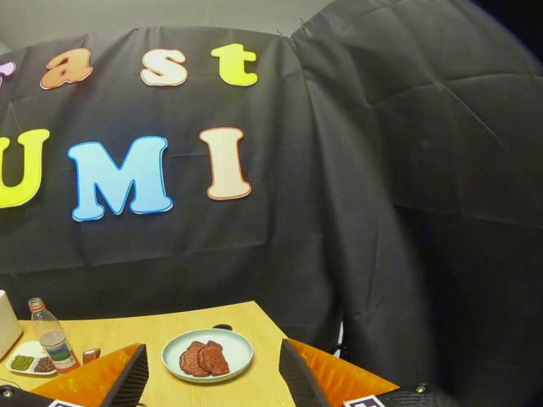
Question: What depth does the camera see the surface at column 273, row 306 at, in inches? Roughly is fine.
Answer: ~36 inches

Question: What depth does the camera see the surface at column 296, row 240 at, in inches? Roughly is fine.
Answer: ~37 inches

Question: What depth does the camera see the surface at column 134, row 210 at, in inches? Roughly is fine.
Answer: ~31 inches

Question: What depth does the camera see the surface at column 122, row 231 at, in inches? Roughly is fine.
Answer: ~30 inches

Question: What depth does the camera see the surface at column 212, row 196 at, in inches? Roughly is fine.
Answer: ~35 inches

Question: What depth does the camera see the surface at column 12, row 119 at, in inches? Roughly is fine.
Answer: ~22 inches

